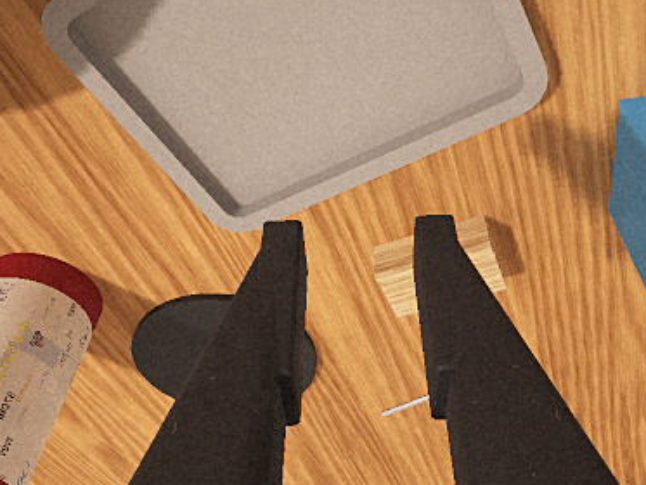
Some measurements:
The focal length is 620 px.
> How far does the camera sit from point (352, 468)?
15.3 inches
> What's the as-the-crow-flies distance from the tray seen at (309, 18) to the block seen at (400, 274)?
4.2 inches
> What's the depth of the tray seen at (309, 18) in this frame?
7.5 inches
> Which of the two, the block seen at (400, 274) or point (496, 120), is further from the camera?
the block seen at (400, 274)
> What's the z-distance of point (125, 179) from the camera?
9.5 inches
> Guess how far point (113, 446) is from the lens.
15.0 inches
